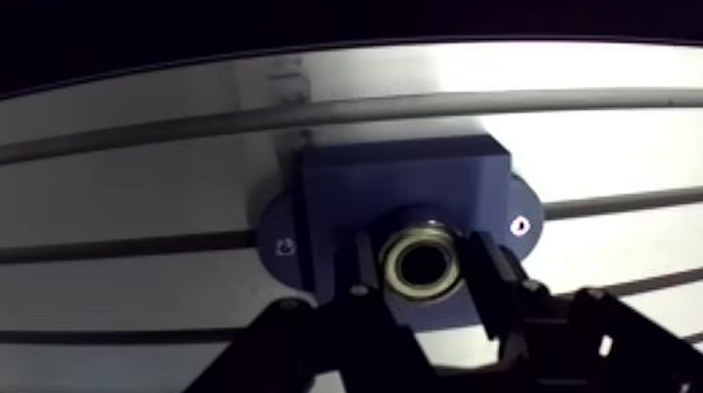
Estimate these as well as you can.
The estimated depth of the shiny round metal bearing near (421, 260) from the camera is 181 mm.
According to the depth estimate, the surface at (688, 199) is 221 mm from the camera.
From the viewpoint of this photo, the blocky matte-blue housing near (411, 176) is 176 mm away.
